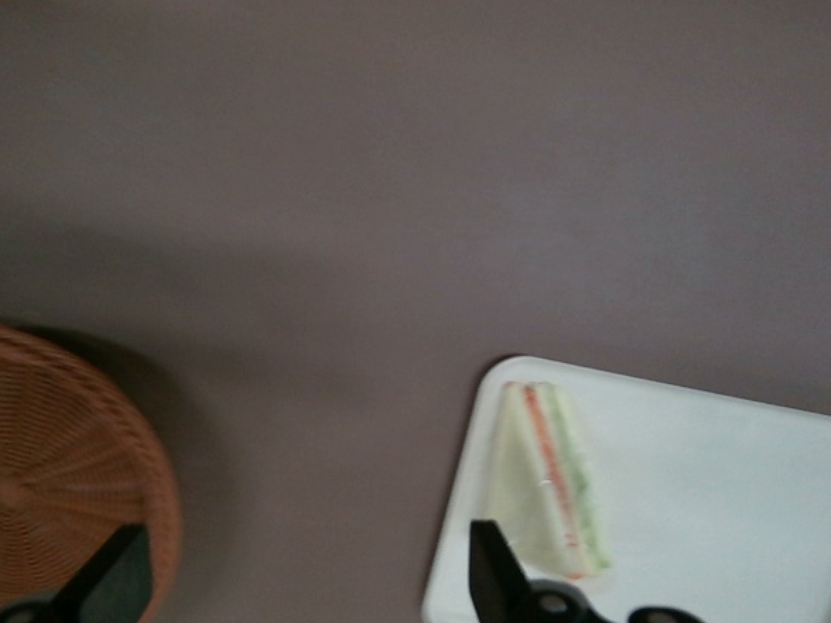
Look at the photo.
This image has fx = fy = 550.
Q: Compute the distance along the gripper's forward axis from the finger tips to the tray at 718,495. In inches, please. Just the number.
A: 11.4
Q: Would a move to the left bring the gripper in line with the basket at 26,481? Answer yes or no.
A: yes
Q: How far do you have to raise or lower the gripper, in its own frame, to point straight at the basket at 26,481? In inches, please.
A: 4.1 down
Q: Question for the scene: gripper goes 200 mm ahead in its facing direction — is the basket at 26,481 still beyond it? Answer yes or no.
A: yes
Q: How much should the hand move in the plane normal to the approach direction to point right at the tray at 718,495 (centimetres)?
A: 30.5 right, 12.7 down
